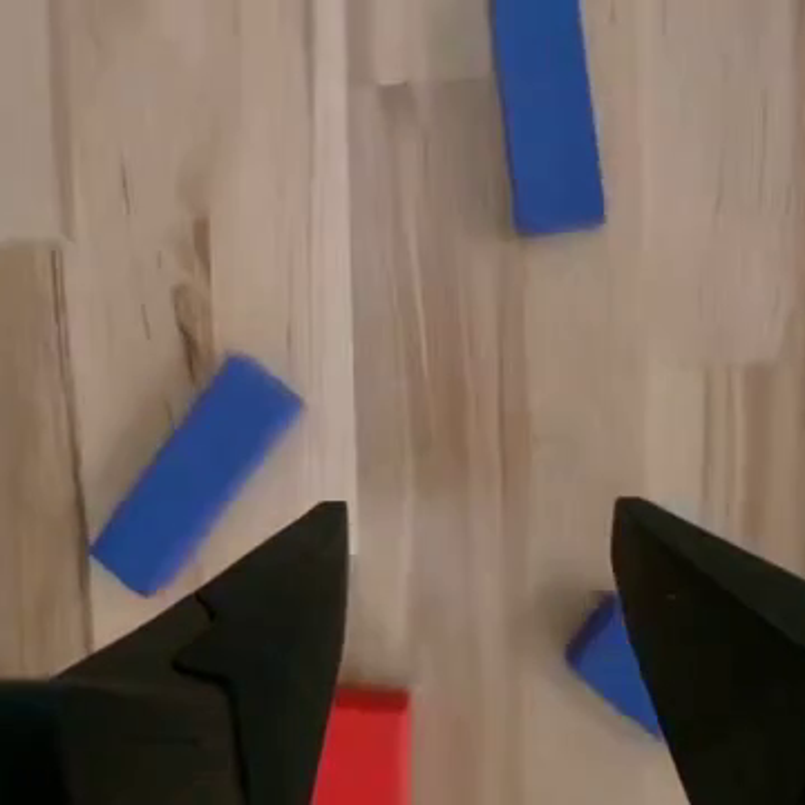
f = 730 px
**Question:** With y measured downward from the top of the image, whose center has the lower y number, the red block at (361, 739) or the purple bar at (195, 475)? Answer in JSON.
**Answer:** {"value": "the purple bar"}

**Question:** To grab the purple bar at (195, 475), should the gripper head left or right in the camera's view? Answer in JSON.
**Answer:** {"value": "left"}

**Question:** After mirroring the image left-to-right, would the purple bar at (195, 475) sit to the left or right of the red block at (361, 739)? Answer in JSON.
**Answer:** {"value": "right"}

